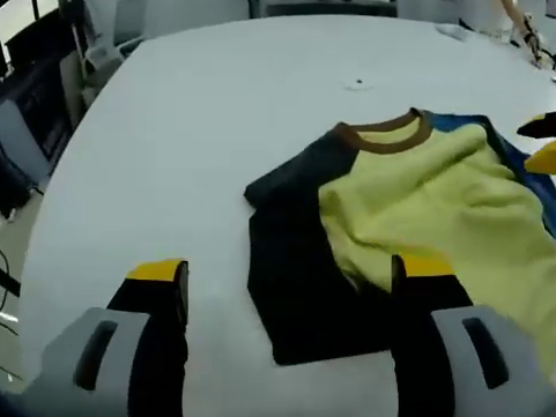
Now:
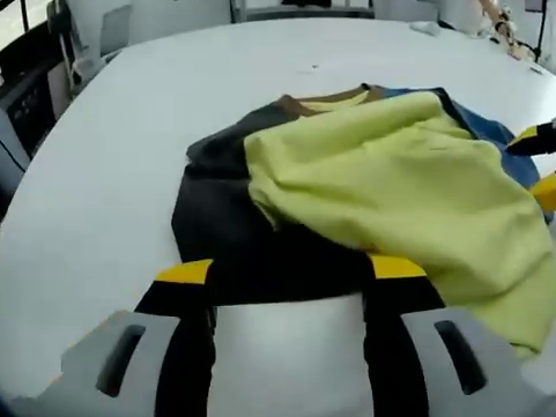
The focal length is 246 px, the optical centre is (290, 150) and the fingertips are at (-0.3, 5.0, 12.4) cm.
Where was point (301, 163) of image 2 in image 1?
[372, 215]
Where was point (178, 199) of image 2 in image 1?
[251, 256]
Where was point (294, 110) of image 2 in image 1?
[353, 143]
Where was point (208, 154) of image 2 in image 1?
[274, 201]
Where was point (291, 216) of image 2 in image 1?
[370, 276]
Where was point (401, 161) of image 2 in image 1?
[458, 207]
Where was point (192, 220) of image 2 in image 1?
[270, 282]
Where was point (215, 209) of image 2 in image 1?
[293, 270]
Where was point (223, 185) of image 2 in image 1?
[297, 241]
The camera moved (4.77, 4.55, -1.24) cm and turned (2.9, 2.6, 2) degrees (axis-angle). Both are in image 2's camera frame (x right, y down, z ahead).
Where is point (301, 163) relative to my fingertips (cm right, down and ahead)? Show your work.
In image 1: (372, 215)
Lens distortion: too large to triangulate
Estimated depth ~ 19.2 cm
Right of the camera = (x - centre x) * depth / focal length = (301 - 290) * 19.2 / 246 = 0.9 cm
Down from the camera = (y - centre y) * depth / focal length = (163 - 150) * 19.2 / 246 = 1.0 cm
From the fingertips = (right, down, depth) - fingertips = (0.9, 1.0, 19.2) - (-0.3, 5.0, 12.4) = (1.2, -4.0, 6.8) cm
Is that point where the fingertips would close? no
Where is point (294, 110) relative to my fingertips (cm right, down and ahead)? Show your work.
In image 1: (353, 143)
Lens distortion: small
With the camera's turn undone = (353, 143) rotated by (-2.9, -2.6, -2) degrees = (341, 153)
Shift in x = 341 - 294 = 47 px
Pixels from centre = 341 - 290 = 51 px
Depth = (focal length * move right - pixels from centre * move ahead) / shift = (246 * 4.77 - 51 * (-1.24)) / 47 = (1173.42 - (-63.24)) / 47 = 1236.66 / 47 = 26.3 cm
Right of the camera = (x - centre x) * depth / focal length = (294 - 290) * 26.3 / 246 = 0.4 cm
Down from the camera = (y - centre y) * depth / focal length = (110 - 150) * 26.3 / 246 = -4.3 cm
From the fingertips = (right, down, depth) - fingertips = (0.4, -4.3, 26.3) - (-0.3, 5.0, 12.4) = (0.7, -9.3, 13.9) cm
Is that point where the fingertips would close? no
